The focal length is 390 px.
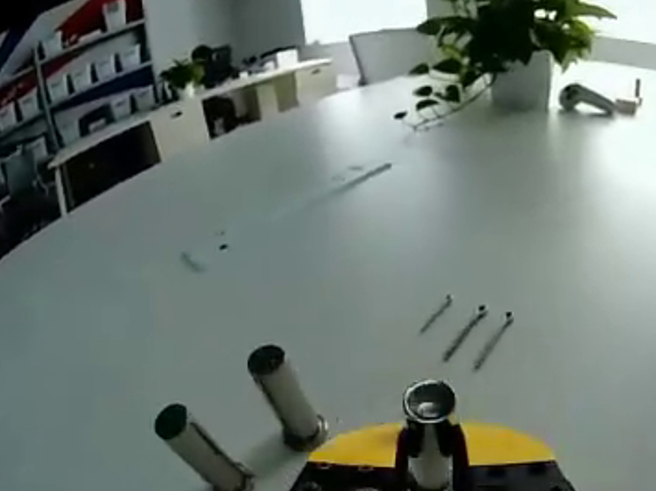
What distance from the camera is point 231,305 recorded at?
327 mm

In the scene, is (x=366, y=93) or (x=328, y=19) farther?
(x=328, y=19)

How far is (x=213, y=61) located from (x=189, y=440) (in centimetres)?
395.1

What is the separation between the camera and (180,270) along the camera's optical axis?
1.321ft

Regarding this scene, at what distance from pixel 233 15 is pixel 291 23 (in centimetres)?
147.1

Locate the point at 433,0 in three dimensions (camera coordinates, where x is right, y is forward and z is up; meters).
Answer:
(0.692, 2.438, 1.871)

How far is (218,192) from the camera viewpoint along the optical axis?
584 mm

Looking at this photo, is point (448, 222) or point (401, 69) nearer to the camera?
point (448, 222)

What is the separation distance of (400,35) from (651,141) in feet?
4.610

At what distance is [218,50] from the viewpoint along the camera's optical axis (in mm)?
3456

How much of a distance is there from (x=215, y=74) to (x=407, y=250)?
375.9cm

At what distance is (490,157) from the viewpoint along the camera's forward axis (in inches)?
19.32

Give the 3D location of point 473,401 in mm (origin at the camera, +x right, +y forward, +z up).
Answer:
(79, 194, -89)

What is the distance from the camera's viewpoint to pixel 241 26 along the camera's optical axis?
15.965 ft

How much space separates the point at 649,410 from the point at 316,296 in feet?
0.830

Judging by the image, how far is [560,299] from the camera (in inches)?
9.42

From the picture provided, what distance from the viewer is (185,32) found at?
456.3 centimetres

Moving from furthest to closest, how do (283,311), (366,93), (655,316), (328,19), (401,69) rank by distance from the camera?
(328,19), (401,69), (366,93), (283,311), (655,316)

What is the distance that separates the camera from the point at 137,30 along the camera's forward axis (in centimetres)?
423.0

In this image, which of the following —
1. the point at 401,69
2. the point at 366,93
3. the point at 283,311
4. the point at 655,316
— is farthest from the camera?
the point at 401,69

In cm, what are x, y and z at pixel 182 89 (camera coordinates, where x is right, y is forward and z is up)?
(-135.3, 306.3, 134.0)

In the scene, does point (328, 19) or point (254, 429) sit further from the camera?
point (328, 19)

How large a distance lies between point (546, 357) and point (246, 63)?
427.2 centimetres
